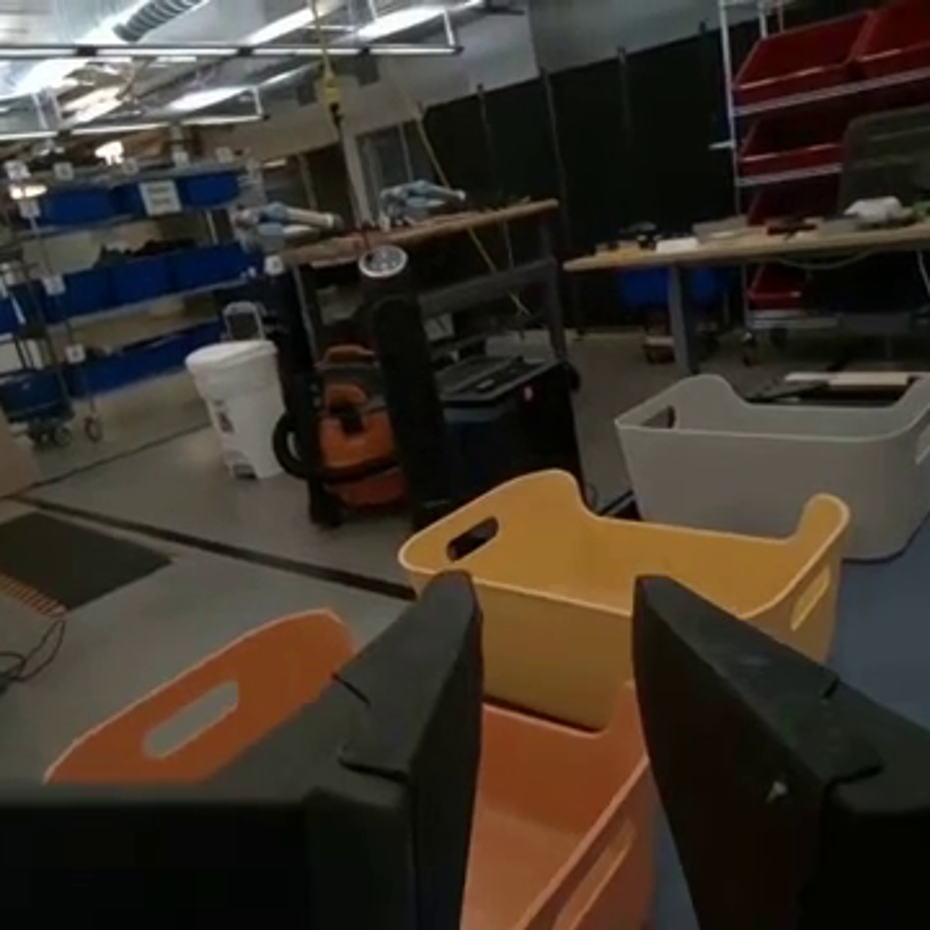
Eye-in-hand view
How far away along the pointing direction is the yellow bin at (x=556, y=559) from the gripper fingertips?
0.375 m
